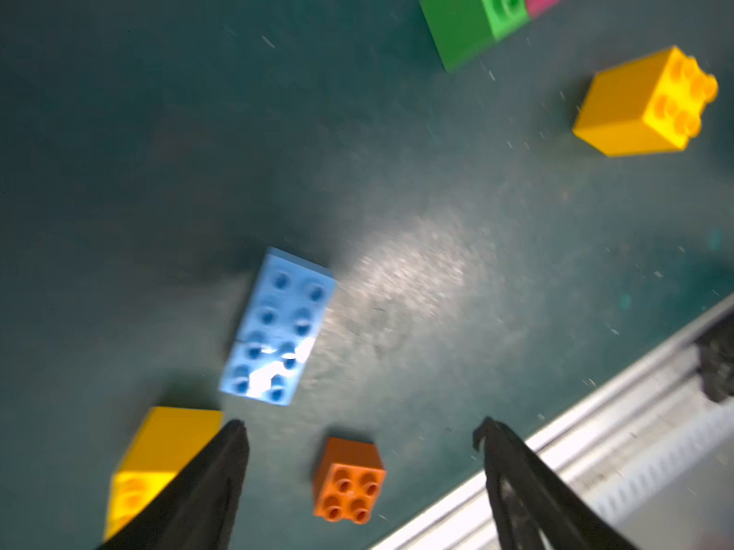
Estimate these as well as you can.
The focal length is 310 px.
Let me know the depth of the spot at pixel (101,467).
[A] 14.8 cm [B] 4.4 cm [C] 8.1 cm [D] 2.4 cm
-> A
what depth is the spot at pixel (697,476) at
[A] 59.7 cm [B] 248.7 cm [C] 121.8 cm [D] 29.2 cm
-> D
camera to the spot at pixel (116,276) distance pls
[A] 25.8 cm [B] 6.6 cm [C] 50.9 cm [D] 13.0 cm
-> D
Pick the farther one: the spot at pixel (368,208) or the spot at pixel (724,299).
[A] the spot at pixel (368,208) [B] the spot at pixel (724,299)
-> B
